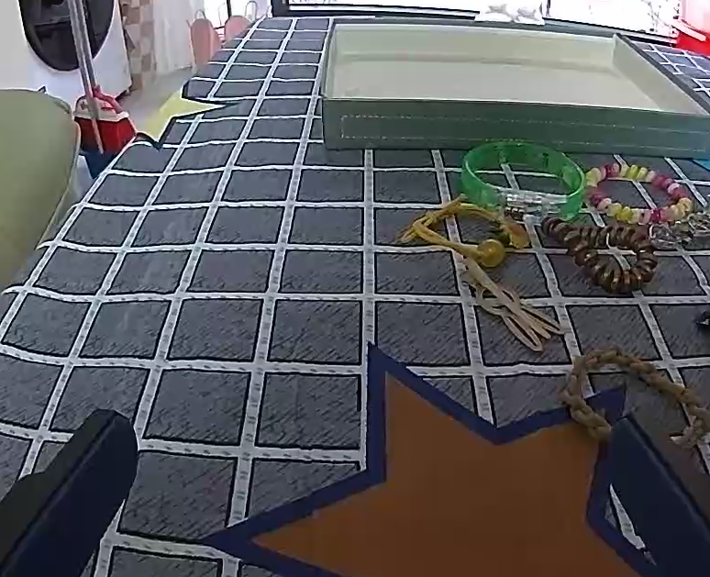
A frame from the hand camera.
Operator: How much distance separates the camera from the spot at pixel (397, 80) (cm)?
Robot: approx. 44.3 cm
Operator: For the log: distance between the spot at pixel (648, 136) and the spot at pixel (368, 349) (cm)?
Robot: approx. 26.2 cm
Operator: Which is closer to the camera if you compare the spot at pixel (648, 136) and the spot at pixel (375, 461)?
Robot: the spot at pixel (375, 461)
